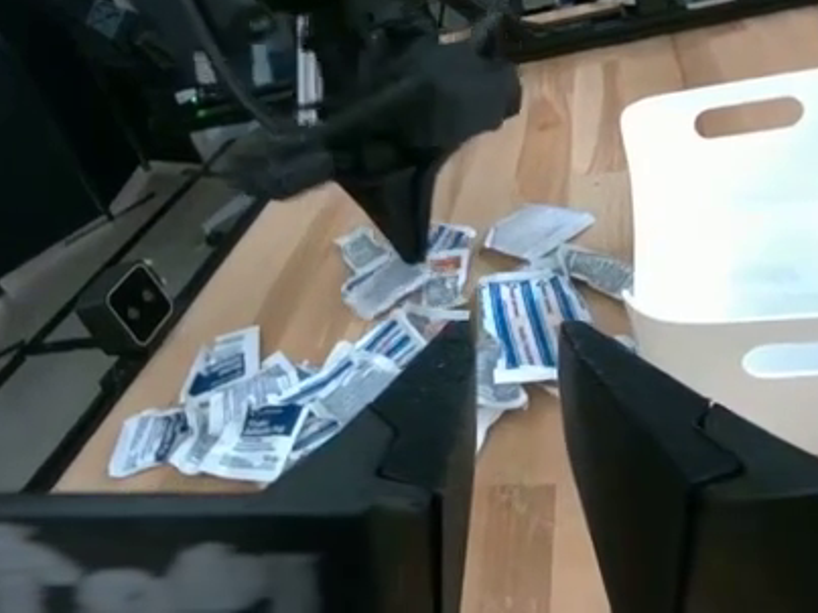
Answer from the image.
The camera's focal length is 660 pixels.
Prompt: If the image were mirrored left-to-right, which side would the white packet located at 157,429 be on relative to the blue-striped packet located at 532,299, right or left?
Response: right

Prompt: Is the gripper's horizontal pixel coordinate larger or smaller than the white packet located at 157,429's, when x is measured from the right edge of the camera image?
Response: smaller

